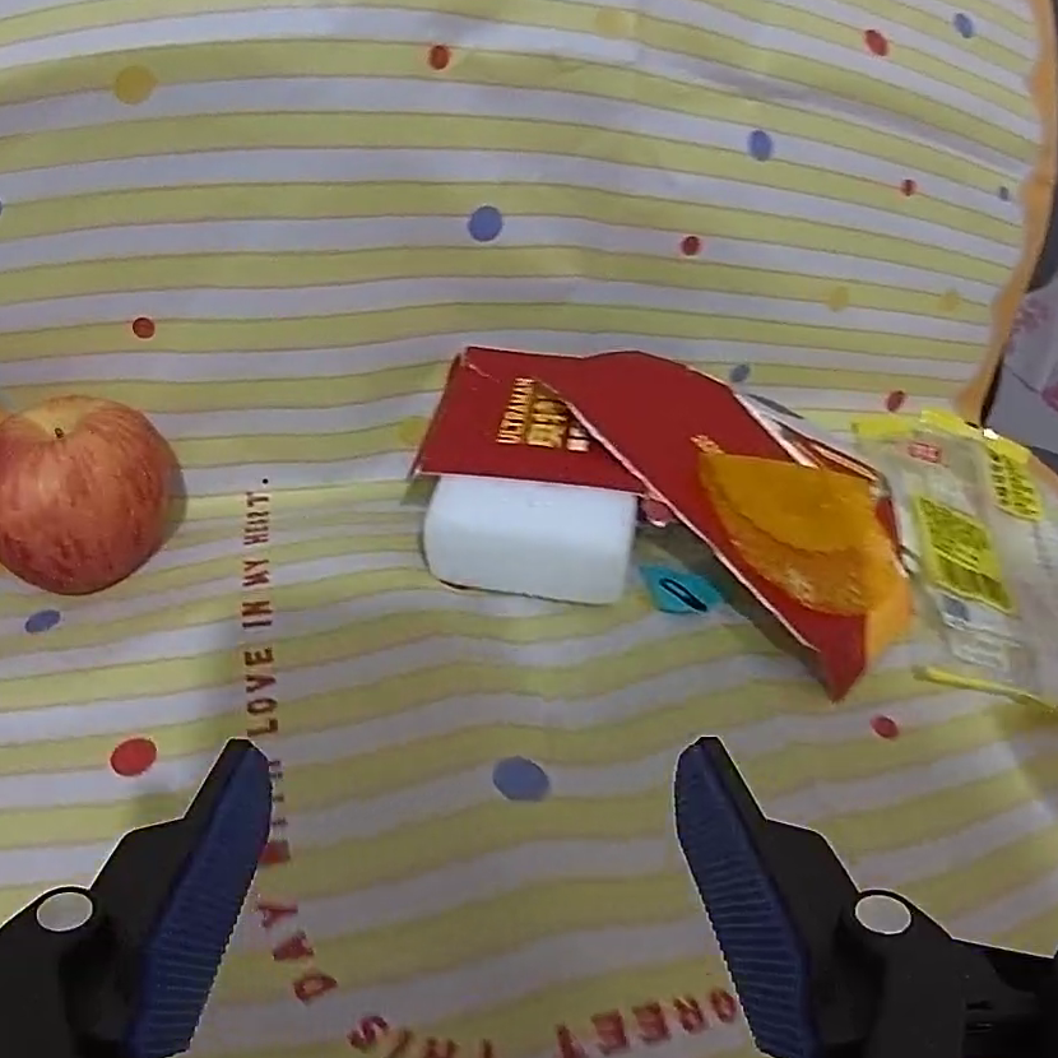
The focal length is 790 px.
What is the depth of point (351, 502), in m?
0.33
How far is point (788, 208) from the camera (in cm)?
32.1
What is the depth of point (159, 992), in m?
0.07
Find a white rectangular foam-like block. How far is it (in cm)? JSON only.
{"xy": [493, 533], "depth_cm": 26.0}
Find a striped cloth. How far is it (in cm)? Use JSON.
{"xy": [323, 61], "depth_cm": 23.6}
